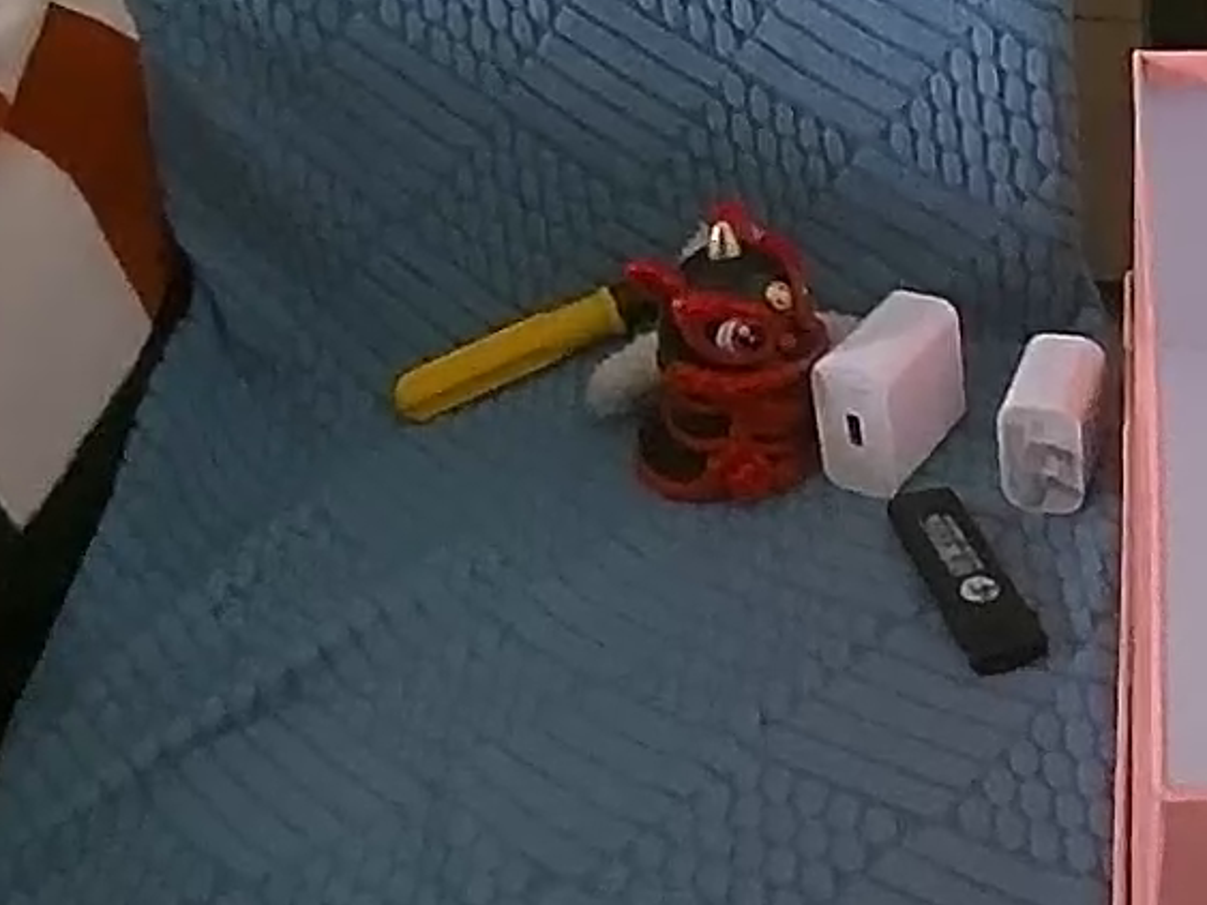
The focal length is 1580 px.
Should the white charger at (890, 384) go left or right if it is to be horizontally centred in this photo?
Answer:
Left.
In terms of width, is the white charger smaller than 5cm? Yes or no?
Answer:
No.
